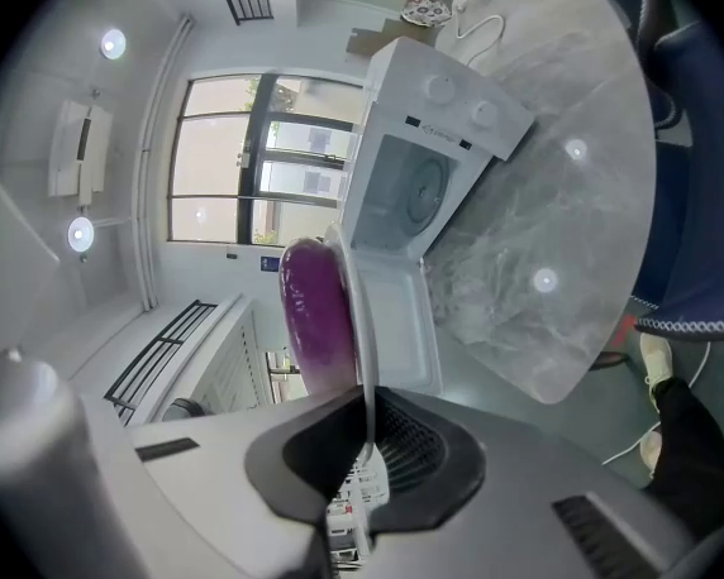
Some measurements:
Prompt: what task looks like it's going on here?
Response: it looks like a plate with a purple item is being moved into or out of the microwave.

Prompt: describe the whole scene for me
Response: the view is tilted sideways in a bright room with white walls, dark-framed windows and round ceiling lights. a gripper holds a plate carrying a purple vegetable-like object, and a white microwave sits with its door open on a grey marbled table. there are blue seats at the right, and someone's leg and light-coloured shoes are visible too.

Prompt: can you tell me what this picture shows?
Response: a gripper is holding a white plate with a shiny purple eggplant-like item on it, near an open white microwave on a marbled grey table.

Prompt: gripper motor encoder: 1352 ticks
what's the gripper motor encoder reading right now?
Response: it's reading 1352 ticks.

Prompt: How far are the eggplant at pixel (x=310, y=311) and the microwave at pixel (x=415, y=180) from each other? Report lengths in meters. Digits only.
Response: 0.37

